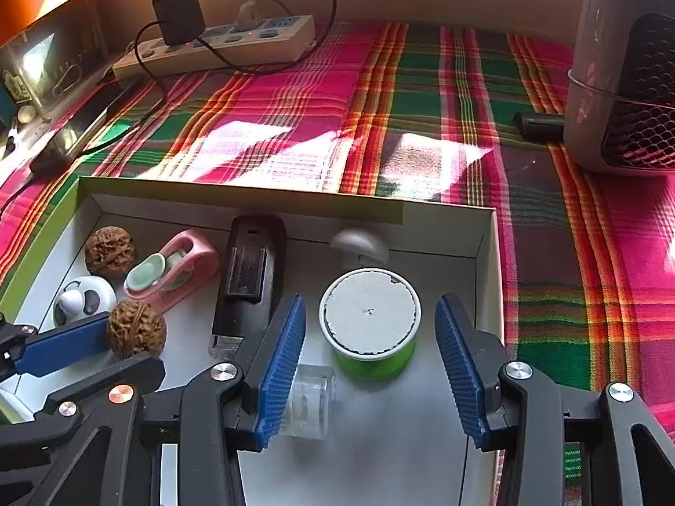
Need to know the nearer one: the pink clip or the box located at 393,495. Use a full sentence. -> Of the pink clip and the box located at 393,495, nearest the camera position is the box.
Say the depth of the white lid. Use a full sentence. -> In camera coordinates, the white lid has a depth of 4.5in.
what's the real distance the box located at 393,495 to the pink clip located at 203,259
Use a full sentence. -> The box located at 393,495 and the pink clip located at 203,259 are 5.0in apart.
